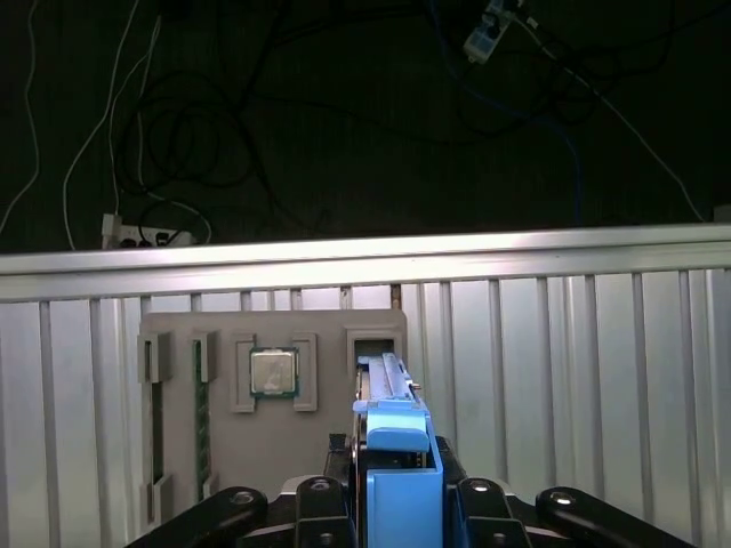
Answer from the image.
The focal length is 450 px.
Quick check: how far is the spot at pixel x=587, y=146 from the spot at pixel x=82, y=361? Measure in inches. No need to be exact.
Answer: 50
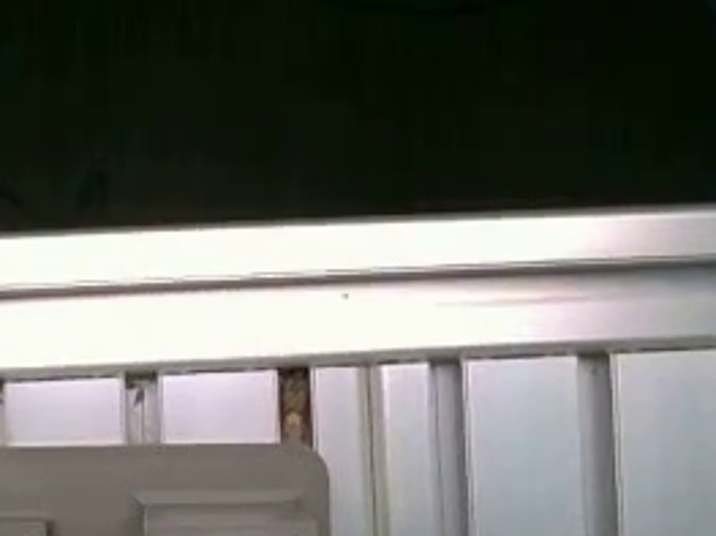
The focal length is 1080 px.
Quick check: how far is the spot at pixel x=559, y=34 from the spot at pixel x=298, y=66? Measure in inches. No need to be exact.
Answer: 11
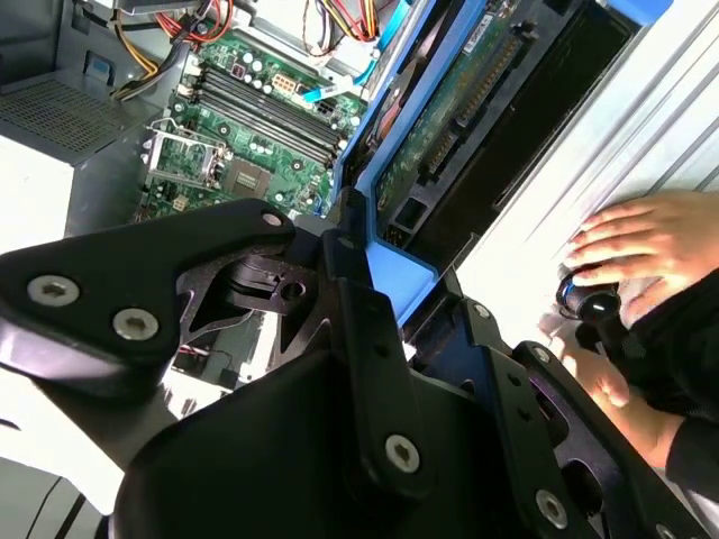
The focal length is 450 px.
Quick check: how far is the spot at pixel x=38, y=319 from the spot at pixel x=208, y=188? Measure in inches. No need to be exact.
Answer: 16
